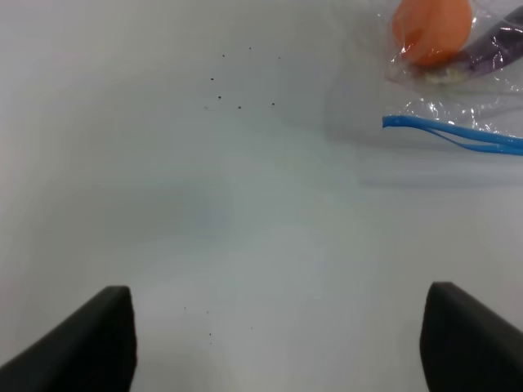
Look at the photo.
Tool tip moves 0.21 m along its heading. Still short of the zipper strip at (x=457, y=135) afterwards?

yes

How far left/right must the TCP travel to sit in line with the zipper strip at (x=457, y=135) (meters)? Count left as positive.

-0.156

